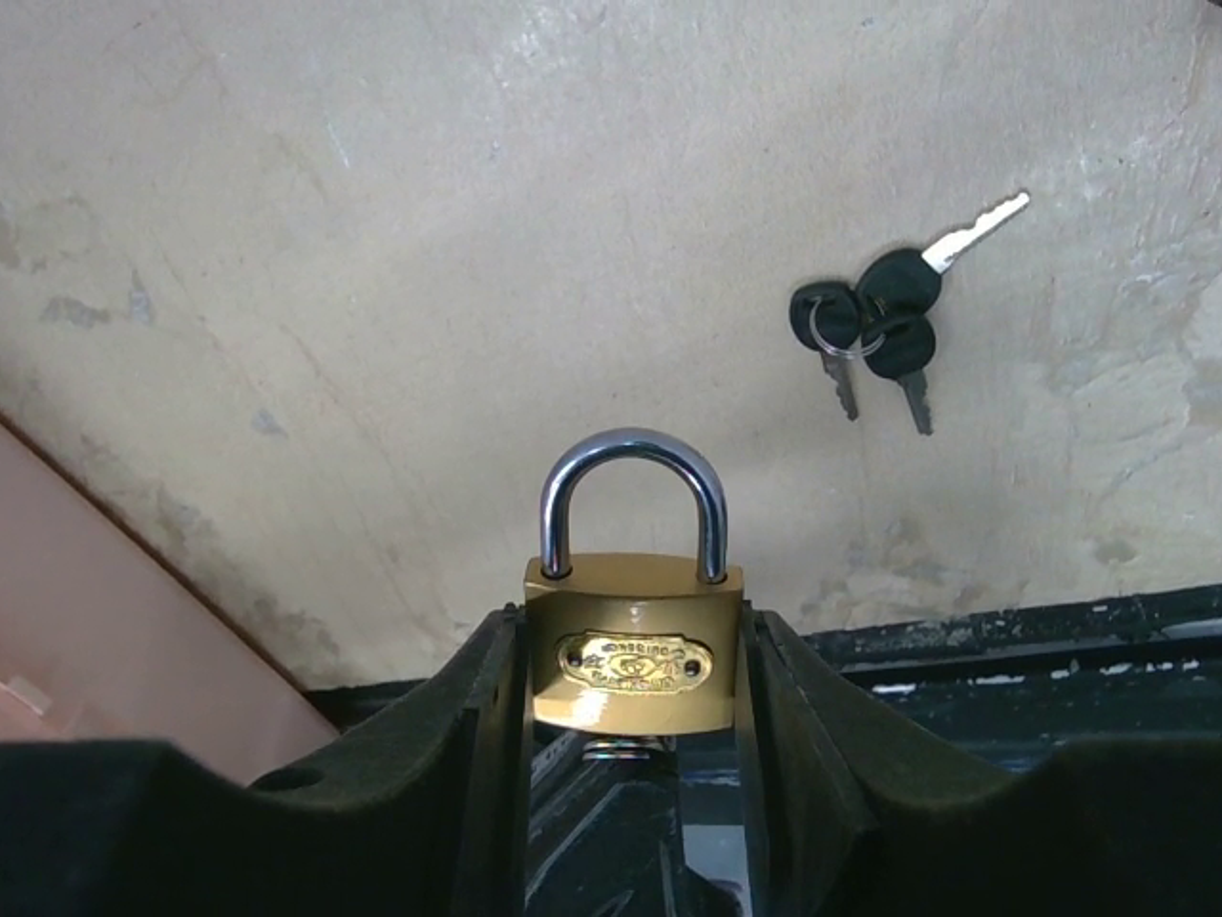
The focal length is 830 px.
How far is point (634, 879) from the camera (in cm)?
16.2
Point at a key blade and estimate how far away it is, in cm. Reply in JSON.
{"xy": [955, 243], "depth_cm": 24.1}
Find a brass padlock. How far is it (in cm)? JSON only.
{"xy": [629, 612], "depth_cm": 13.3}
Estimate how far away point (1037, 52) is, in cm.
20.6
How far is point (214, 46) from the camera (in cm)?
26.4
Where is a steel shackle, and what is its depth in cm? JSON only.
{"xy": [617, 444], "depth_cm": 13.1}
